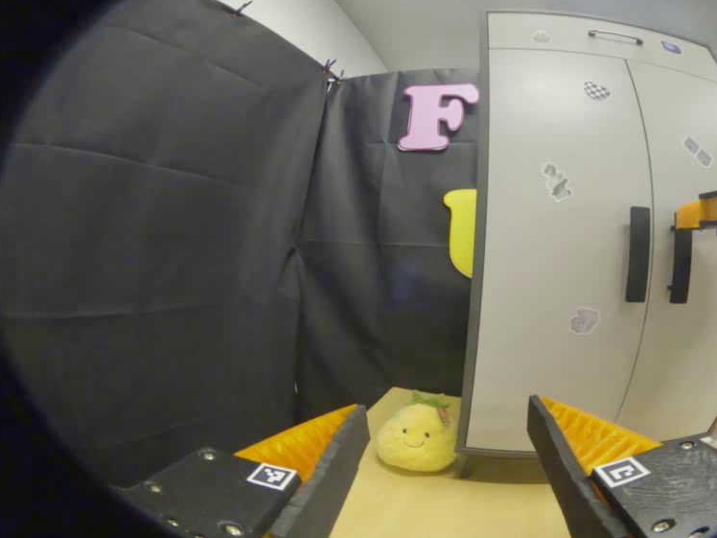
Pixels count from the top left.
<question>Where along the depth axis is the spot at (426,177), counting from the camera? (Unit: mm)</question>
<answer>I'd say 968 millimetres.</answer>
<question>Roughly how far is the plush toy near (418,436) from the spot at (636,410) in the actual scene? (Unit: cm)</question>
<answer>Approximately 41 centimetres.</answer>
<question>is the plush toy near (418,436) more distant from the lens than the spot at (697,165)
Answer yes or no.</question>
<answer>Yes</answer>
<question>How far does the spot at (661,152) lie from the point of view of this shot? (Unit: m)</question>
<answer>The spot at (661,152) sits about 0.25 metres away.</answer>
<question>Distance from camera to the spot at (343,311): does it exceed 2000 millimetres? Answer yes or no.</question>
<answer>No</answer>
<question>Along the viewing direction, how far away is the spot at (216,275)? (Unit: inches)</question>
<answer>The depth is 32 inches.</answer>
